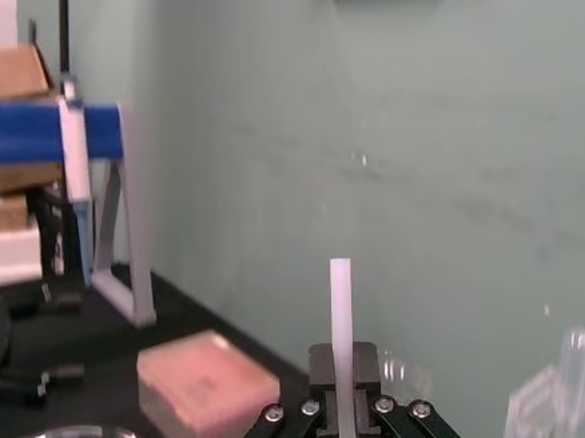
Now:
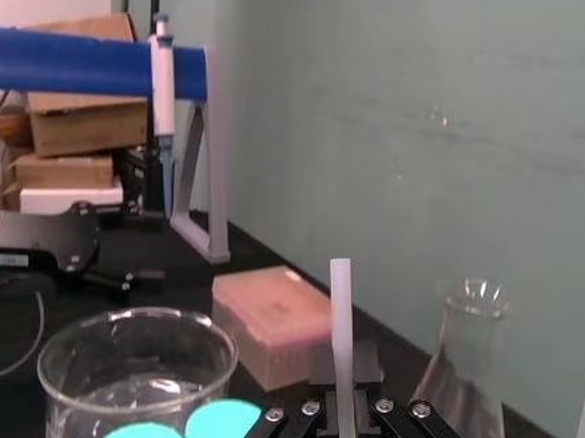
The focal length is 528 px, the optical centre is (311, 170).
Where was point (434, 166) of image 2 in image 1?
[356, 204]
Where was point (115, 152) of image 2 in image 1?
[29, 191]
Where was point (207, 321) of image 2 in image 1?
out of view
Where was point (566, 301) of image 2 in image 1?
[486, 332]
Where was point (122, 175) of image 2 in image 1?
[38, 214]
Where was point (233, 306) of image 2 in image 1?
[159, 386]
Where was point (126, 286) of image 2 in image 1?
[42, 390]
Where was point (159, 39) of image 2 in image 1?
[68, 102]
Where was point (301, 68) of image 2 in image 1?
[221, 105]
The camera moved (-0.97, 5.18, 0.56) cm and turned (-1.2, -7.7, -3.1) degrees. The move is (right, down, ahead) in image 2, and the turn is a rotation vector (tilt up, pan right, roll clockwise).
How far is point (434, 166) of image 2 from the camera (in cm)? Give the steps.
In image 1: (356, 204)
Lens distortion: small
With the camera's turn undone = (356, 204) rotated by (1.2, 7.7, 3.1) degrees = (427, 198)
Shift in y = 198 − 166 = 32 px
Pixels from centre = 198 − 170 = 28 px
Depth = (focal length × move down − pixels from centre × move ahead) / shift = (528 × 5.18 − 28 × 0.56) / 32 = (2735.04 − 15.68) / 32 = 2719.36 / 32 = 85.0 cm
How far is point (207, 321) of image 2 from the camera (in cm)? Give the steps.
In image 1: out of view, so can't triangulate
Estimated depth ≈ 29.7 cm
